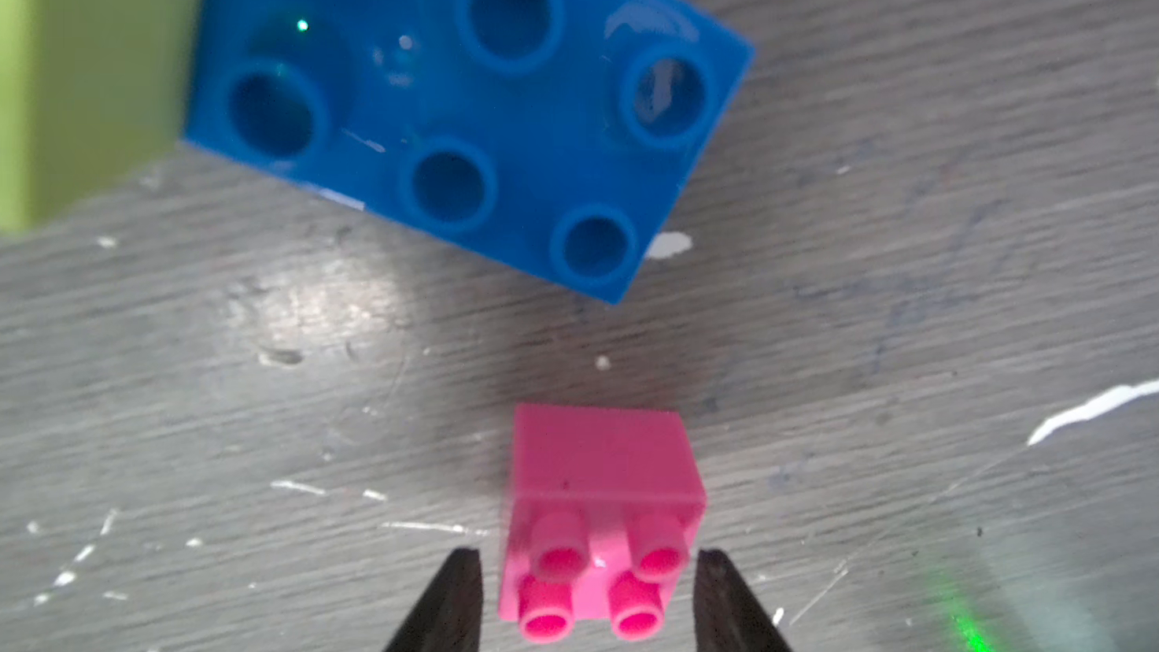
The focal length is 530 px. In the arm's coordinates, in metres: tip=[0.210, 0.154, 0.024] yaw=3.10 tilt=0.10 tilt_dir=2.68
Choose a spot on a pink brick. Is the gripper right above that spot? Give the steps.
Pink brick: pixel (599, 499)
Going straight down, the gripper lands at: (604, 575)
Gap right in the picture ≈ -0.002 m
Gap up in the picture ≈ 0.021 m
Picture right, in the arm's axes = (cos(yaw), sin(yaw)) = (cos(3.10), sin(3.10)) = (-0.999, 0.042)
Picture up, in the arm's axes = (-sin(yaw), cos(yaw)) = (-0.042, -0.999)
Move = gap right × picture right + gap up × picture up = -0.002 × (-0.999, 0.042) + 0.021 × (-0.042, -0.999) = (0.001, -0.021) m
Goal = tip + move = (0.210, 0.154) + (0.001, -0.021) = (0.211, 0.133) m
Distance to move = √(0.001² + (-0.021)²) = 0.021 m
Lined up (within 0.02 m)? 0.021 ≥ 0.02, so no
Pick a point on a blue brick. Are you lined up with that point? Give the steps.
Blue brick: pixel (462, 73)
Going straight down, the gripper lands at: (604, 575)
Gap right in the picture ≈ -0.015 m
Gap up in the picture ≈ 0.081 m
Picture right, in the arm's axes = (cos(yaw), sin(yaw)) = (cos(3.10), sin(3.10)) = (-0.999, 0.042)
Picture up, in the arm's axes = (-sin(yaw), cos(yaw)) = (-0.042, -0.999)
Move = gap right × picture right + gap up × picture up = -0.015 × (-0.999, 0.042) + 0.081 × (-0.042, -0.999) = (0.012, -0.082) m
Goal = tip + move = (0.210, 0.154) + (0.012, -0.082) = (0.222, 0.072) m
Distance to move = √(0.012² + (-0.082)²) = 0.083 m
Lined up (within 0.02 m)? 0.083 ≥ 0.02, so no
